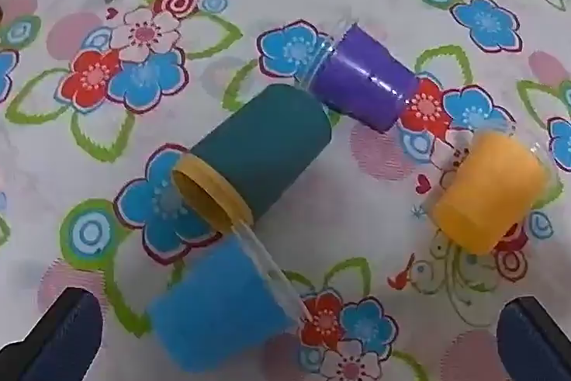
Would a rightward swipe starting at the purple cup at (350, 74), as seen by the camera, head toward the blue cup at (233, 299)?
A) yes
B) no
B) no
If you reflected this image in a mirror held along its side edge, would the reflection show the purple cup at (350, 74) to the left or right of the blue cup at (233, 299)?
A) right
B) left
B) left
